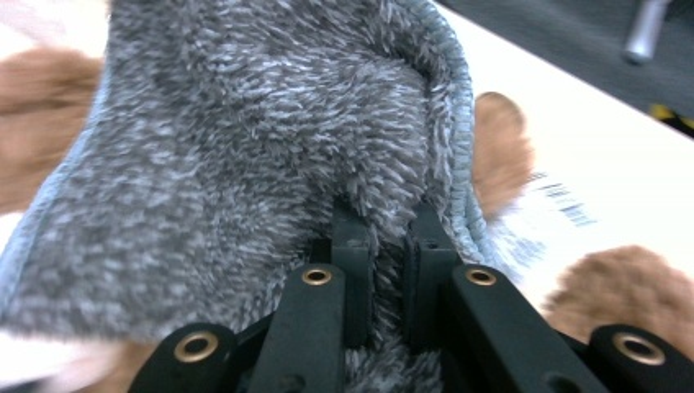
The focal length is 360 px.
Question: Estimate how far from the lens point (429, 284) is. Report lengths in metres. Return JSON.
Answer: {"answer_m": 0.077}

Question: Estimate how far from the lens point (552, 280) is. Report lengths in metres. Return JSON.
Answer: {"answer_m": 0.241}

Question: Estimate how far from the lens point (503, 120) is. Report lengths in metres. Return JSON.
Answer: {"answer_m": 0.285}

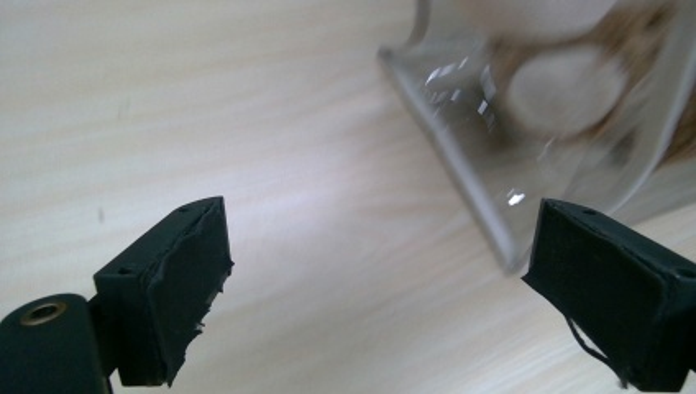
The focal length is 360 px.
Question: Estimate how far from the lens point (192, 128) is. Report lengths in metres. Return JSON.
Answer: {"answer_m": 0.240}

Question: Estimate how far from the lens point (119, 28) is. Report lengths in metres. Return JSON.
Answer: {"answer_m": 0.279}

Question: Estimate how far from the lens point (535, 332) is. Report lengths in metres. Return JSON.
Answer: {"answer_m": 0.200}

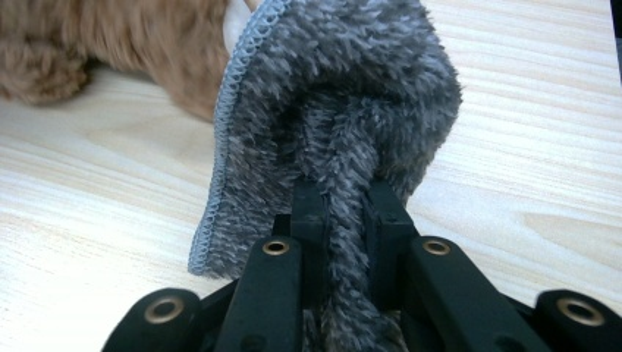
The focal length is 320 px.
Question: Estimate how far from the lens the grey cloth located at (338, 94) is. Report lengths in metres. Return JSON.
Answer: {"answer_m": 0.082}

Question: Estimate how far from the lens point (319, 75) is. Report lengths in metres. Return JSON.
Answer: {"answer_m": 0.077}

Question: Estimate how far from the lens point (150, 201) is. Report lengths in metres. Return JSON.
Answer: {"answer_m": 0.168}

